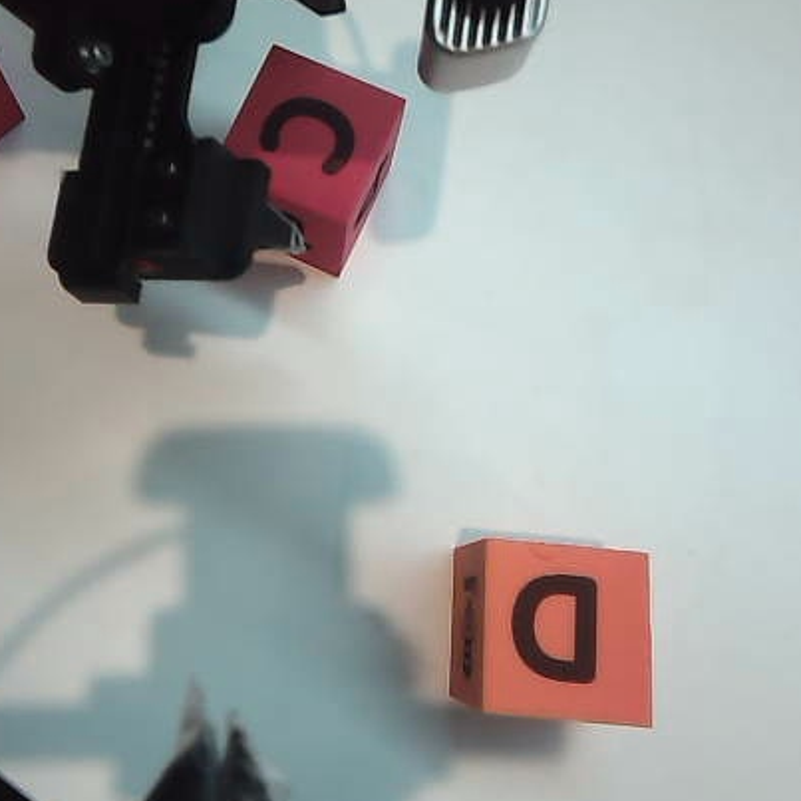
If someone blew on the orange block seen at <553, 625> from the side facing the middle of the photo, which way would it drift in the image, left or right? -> right
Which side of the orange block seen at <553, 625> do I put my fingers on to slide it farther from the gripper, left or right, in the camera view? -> left
